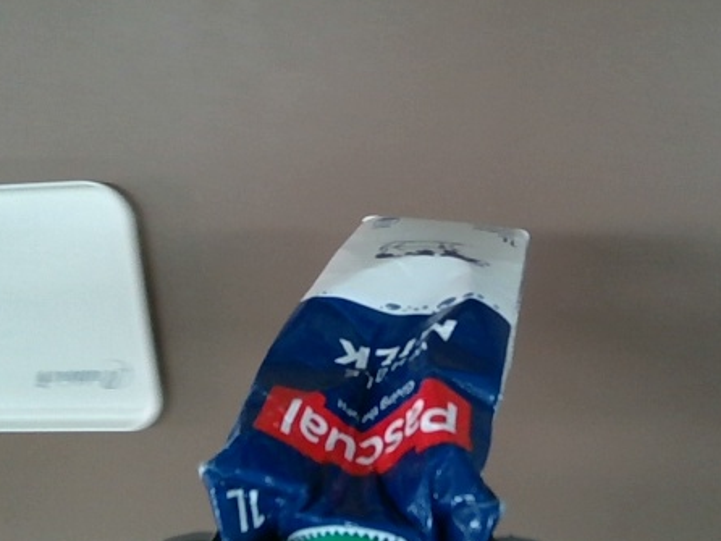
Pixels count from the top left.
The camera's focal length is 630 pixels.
Q1. Would the milk seen at x=379, y=409 be more than 8.8 inches from the camera in this shot? Return JSON.
A1. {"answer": false}

Q2. How far away from the viewer does the point at x=34, y=443 sit (inches)? Return JSON.
A2. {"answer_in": 23.5}

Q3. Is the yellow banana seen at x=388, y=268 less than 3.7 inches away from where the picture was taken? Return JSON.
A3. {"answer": null}

Q4. How far does the point at x=23, y=4 lie from the point of view of this shot (inches)? Return JSON.
A4. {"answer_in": 19.8}

